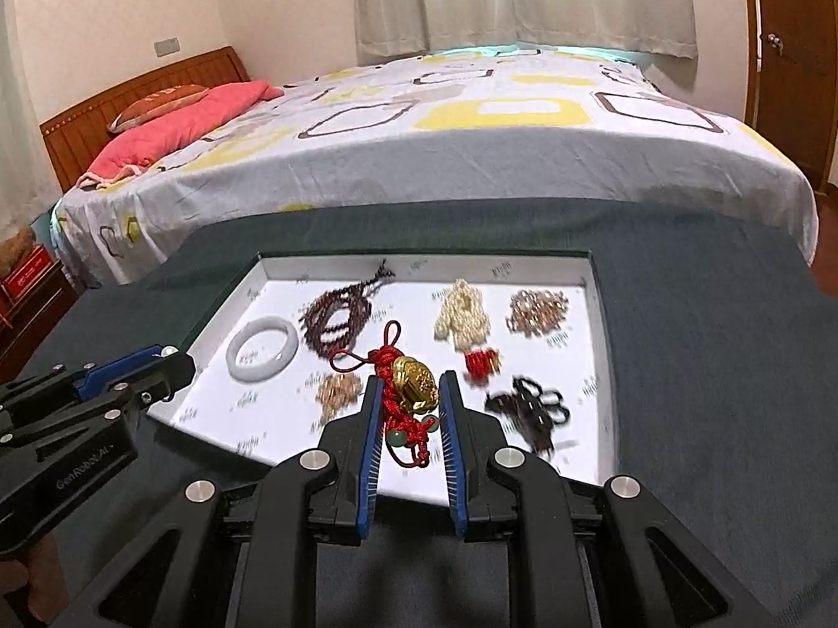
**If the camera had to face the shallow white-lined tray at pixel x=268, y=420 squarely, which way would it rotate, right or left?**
left

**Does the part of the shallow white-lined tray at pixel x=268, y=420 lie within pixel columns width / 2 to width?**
no

